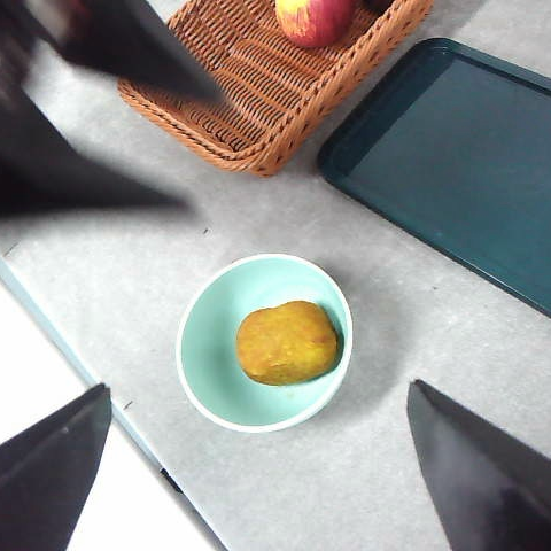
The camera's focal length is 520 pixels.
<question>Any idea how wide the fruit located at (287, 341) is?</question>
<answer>Just about 6.8 cm.</answer>
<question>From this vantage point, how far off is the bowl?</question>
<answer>I'd say 38.3 cm.</answer>
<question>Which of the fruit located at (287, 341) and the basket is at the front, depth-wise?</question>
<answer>The fruit sits closer.</answer>
